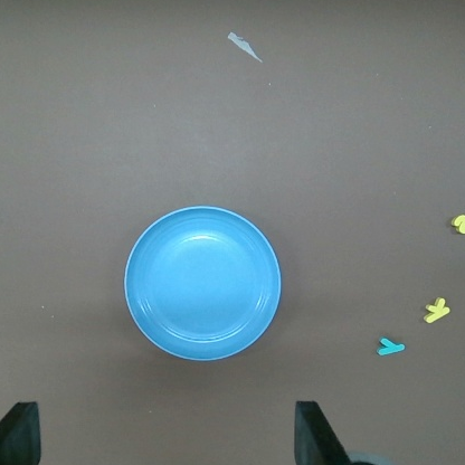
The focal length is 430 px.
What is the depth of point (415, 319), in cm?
57.0
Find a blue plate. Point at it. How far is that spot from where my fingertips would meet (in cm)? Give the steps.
Where the fingertips would meet: pixel (168, 411), depth ≈ 16.4 cm
Blue plate: pixel (201, 283), depth ≈ 56.5 cm
Forward = object depth − fingertip depth = 56.5 − 16.4 = 40.1 cm
Right of the fingertips ≈ 1.8 cm
Down from the fingertips ≈ -1.6 cm
Straight-line distance = √(forward² + right² + down²) = √(40.1² + 1.8² + (-1.6)²) = 40.2 cm
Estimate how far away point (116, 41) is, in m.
0.55
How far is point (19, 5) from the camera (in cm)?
55.0
